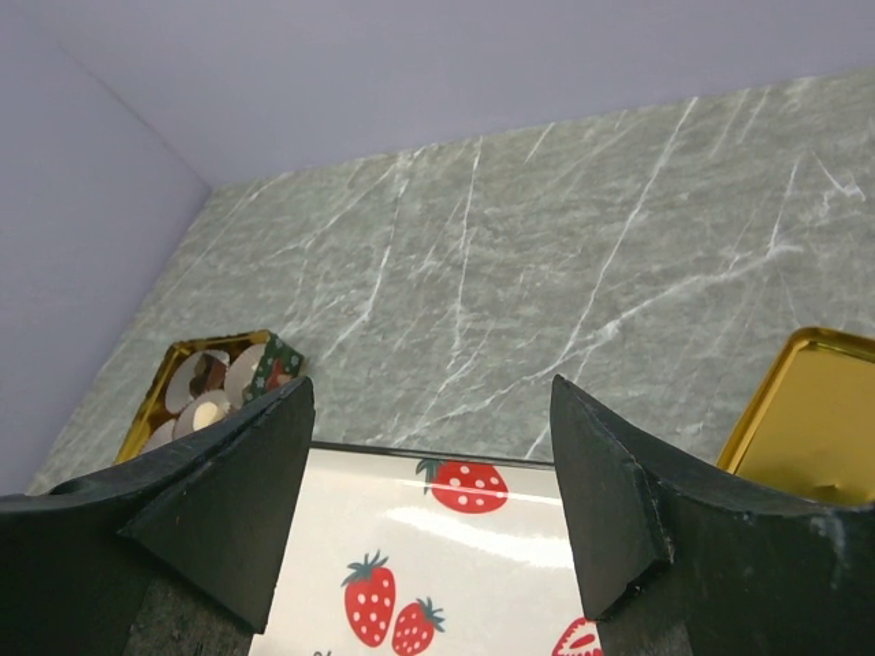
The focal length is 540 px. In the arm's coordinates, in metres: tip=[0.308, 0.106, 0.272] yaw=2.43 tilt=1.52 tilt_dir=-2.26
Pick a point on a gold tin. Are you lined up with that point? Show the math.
Gold tin: at (803, 436)
Spot straight below the gripper: (634, 576)
Offset right in the image ≈ 0.118 m
Offset up in the image ≈ 0.069 m
Image right, in the arm's axes = (cos(yaw), sin(yaw)) = (cos(2.43), sin(2.43)) = (-0.757, 0.653)
Image up, in the arm's axes = (-sin(yaw), cos(yaw)) = (-0.653, -0.757)
Move = offset right × image right + offset up × image up = 0.118 × (-0.757, 0.653) + 0.069 × (-0.653, -0.757) = (-0.134, 0.025) m
Goal = tip + move = (0.308, 0.106) + (-0.134, 0.025) = (0.174, 0.131) m
Distance to move = √((-0.134)² + 0.025²) = 0.136 m
Lined up (within 0.02 m)? 0.136 ≥ 0.02, so no
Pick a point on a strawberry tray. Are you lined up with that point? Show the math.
Strawberry tray: at (429, 554)
Spot straight below the gripper: (634, 576)
Offset right in the image ≈ -0.145 m
Offset up in the image ≈ 0.028 m
Image right, in the arm's axes = (cos(yaw), sin(yaw)) = (cos(2.43), sin(2.43)) = (-0.757, 0.653)
Image up, in the arm's axes = (-sin(yaw), cos(yaw)) = (-0.653, -0.757)
Move = offset right × image right + offset up × image up = -0.145 × (-0.757, 0.653) + 0.028 × (-0.653, -0.757) = (0.091, -0.116) m
Goal = tip + move = (0.308, 0.106) + (0.091, -0.116) = (0.399, -0.010) m
Distance to move = √(0.091² + (-0.116)²) = 0.147 m
Lined up (within 0.02 m)? 0.147 ≥ 0.02, so no
